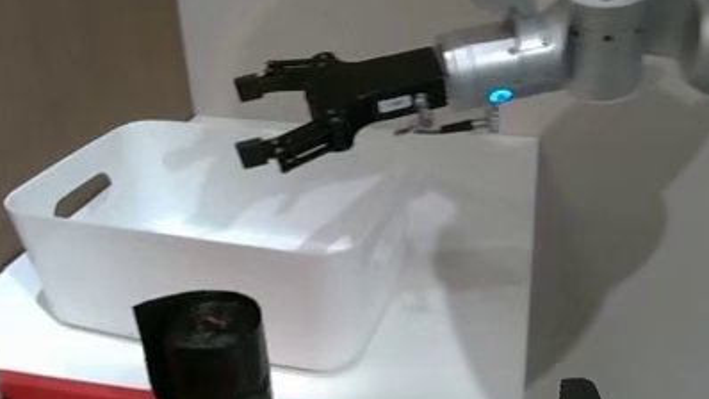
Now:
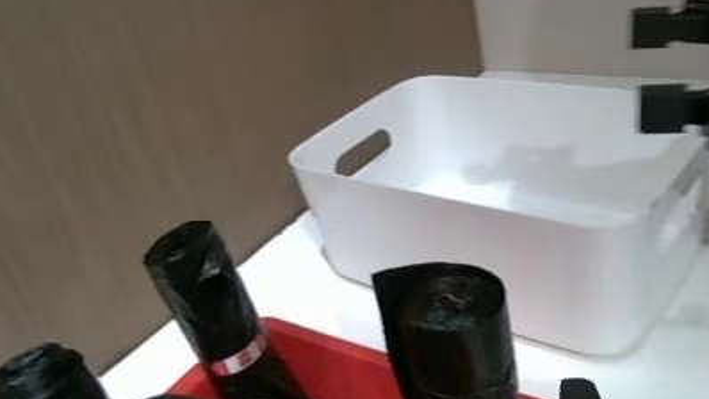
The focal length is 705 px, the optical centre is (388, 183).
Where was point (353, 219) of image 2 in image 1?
[81, 263]
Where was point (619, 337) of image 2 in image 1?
[344, 351]
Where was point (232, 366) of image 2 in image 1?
out of view
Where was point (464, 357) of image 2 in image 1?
[228, 371]
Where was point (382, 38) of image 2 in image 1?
[95, 80]
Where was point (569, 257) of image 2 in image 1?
[300, 282]
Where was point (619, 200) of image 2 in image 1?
[332, 233]
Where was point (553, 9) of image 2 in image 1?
[262, 60]
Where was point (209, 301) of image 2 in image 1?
out of view
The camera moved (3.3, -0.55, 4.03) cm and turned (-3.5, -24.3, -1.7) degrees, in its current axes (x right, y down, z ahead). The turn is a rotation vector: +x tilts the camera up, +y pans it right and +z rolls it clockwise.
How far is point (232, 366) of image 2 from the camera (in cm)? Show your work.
Same point in image 1: out of view, so can't triangulate
Depth by eye ~ 39.0 cm
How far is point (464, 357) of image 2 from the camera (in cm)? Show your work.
Same point in image 1: (228, 371)
Lens distortion: small
With the camera's turn undone = (228, 371) rotated by (3.5, 24.3, 1.7) degrees = (527, 324)
Parallax in x = 527 - 464 = 63 px
Pixels from centre = 527 - 388 = 139 px
Depth = (focal length * move right - pixels from centre * move ahead) / parallax = (705 * 3.3 - 139 * 4.03) / 63 = (2326.5 - 560.17) / 63 = 1766.33 / 63 = 28.0 cm
